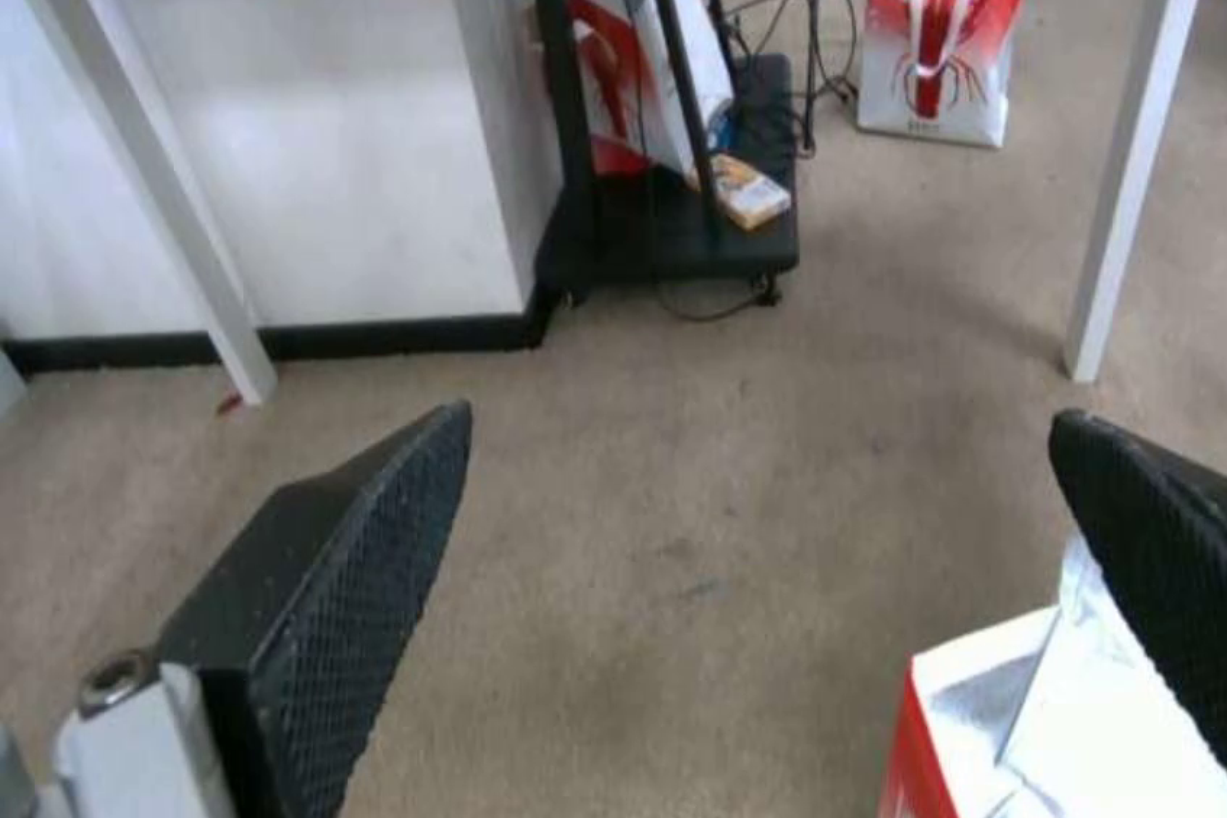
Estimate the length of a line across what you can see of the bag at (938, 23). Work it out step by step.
Physical size ≈ 26.2 cm
Edge pixels: (867, 13), (1010, 33)
Apparent size = √((1010 - 867)² + (33 - 13)²) = 144 px
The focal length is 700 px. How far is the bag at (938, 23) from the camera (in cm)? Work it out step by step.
Depth = focal length · physical size / apparent size = 700 · 26.2 / 144 = 127.4 cm
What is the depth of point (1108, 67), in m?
1.581
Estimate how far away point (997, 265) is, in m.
1.131
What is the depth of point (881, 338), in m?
1.040
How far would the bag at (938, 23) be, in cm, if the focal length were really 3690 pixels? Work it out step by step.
Depth = focal length · physical size / apparent size = 3690 · 26.2 / 144 = 671.4 cm
